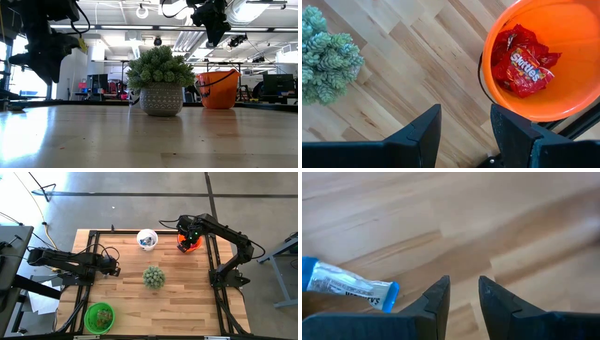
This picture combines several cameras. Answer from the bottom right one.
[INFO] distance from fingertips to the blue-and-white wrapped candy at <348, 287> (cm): 11
